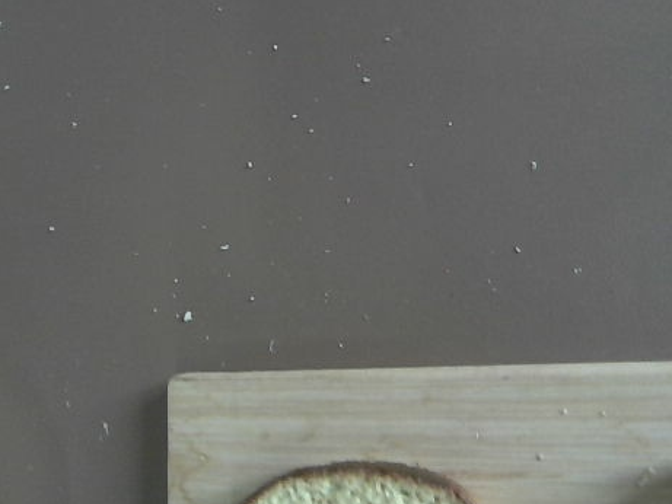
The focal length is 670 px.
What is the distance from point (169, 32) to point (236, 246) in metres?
0.118

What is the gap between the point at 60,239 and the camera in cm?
34.1

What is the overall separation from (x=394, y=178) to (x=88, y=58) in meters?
0.178

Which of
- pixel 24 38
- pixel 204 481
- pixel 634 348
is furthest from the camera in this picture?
pixel 24 38

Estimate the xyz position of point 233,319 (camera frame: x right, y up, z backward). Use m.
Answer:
(-0.047, -0.031, -0.311)

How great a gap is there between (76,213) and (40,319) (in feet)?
0.185

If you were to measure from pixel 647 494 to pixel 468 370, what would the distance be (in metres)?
0.074

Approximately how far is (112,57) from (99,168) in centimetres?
5.9

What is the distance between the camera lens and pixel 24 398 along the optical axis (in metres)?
0.337

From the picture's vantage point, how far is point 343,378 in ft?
0.912

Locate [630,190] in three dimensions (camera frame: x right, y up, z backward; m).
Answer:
(0.118, 0.025, -0.271)

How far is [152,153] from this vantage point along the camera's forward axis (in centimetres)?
33.2

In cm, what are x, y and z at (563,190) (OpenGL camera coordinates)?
(9.4, 2.6, -27.8)

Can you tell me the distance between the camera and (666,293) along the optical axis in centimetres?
26.4

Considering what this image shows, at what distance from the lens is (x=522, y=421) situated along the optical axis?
25.9 centimetres

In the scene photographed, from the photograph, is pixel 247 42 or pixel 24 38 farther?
pixel 24 38

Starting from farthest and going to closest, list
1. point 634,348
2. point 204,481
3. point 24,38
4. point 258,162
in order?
point 24,38, point 258,162, point 204,481, point 634,348

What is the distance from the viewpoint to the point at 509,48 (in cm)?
29.0

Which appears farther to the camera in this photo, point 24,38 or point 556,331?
point 24,38

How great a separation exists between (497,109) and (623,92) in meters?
0.050

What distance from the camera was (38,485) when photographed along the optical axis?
33.0 cm

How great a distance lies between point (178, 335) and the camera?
31.8cm
